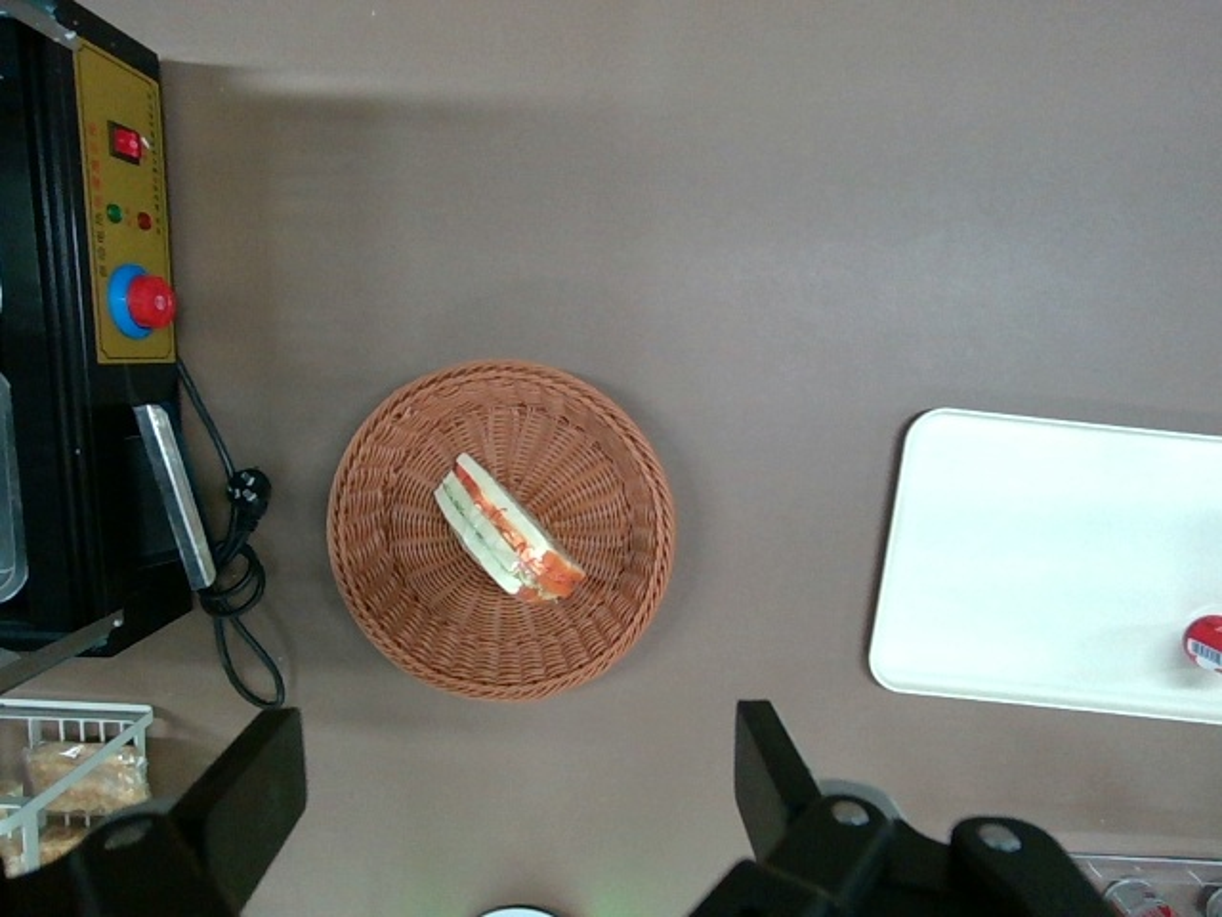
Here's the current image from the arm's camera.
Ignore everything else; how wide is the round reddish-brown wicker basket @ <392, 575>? 29.2 cm
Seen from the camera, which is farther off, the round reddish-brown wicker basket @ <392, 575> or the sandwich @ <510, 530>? The round reddish-brown wicker basket
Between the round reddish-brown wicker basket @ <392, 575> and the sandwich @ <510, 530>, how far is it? 16.0 cm
